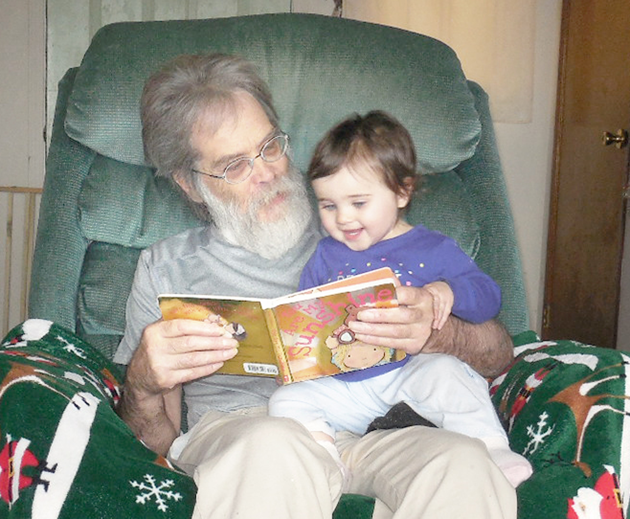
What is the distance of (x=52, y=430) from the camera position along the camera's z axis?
1.25 meters

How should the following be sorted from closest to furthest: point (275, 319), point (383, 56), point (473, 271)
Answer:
point (275, 319) < point (473, 271) < point (383, 56)

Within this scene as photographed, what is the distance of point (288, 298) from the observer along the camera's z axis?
4.15ft

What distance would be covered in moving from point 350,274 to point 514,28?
8.06 feet

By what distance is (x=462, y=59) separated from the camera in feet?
12.0

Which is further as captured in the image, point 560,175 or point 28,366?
point 560,175

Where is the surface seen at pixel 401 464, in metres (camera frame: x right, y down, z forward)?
(0.13, 0.30, 1.25)

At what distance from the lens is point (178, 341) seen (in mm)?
1362

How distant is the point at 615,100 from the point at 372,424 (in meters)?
2.26

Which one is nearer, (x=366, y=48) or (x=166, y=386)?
(x=166, y=386)

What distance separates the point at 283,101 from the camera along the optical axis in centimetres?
192

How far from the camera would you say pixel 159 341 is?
1.38 m

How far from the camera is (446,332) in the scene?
1.49 m

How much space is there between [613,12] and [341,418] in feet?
7.87

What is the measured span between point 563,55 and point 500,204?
199 cm

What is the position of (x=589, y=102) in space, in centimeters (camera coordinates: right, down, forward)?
(111, -63, 344)

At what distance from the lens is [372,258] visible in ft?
5.22

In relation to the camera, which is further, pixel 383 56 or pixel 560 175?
pixel 560 175

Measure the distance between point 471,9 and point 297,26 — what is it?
6.25ft

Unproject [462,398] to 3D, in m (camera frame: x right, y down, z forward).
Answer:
(0.25, 0.23, 1.41)

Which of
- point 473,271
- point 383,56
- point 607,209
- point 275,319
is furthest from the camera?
point 607,209

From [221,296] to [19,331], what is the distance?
0.51 m

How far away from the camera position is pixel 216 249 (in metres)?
1.73
